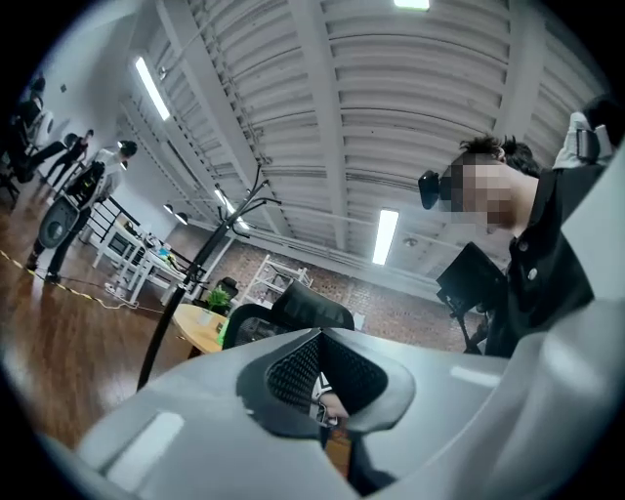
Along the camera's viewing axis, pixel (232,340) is 13.5 inches out.
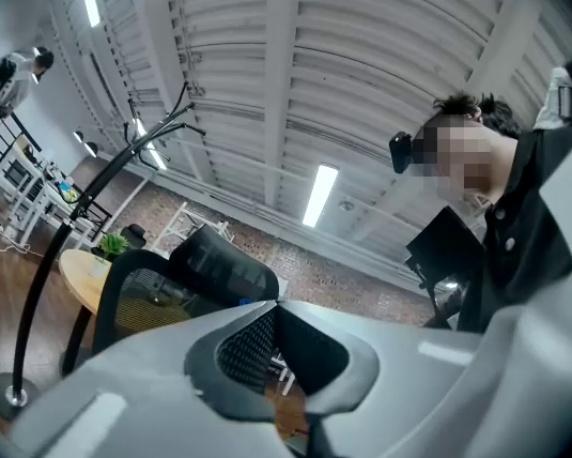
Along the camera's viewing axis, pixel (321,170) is 58.5 inches out.
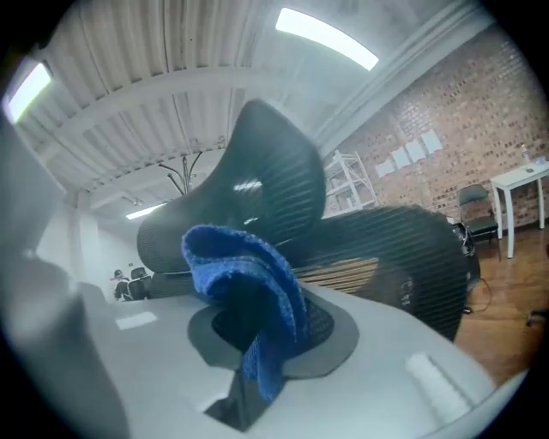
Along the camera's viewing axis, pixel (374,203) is 80.4 inches out.
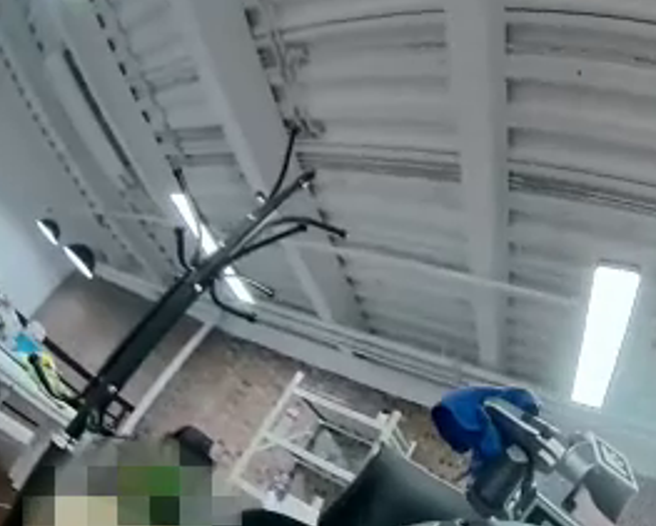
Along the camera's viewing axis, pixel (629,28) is 43.5 inches out.
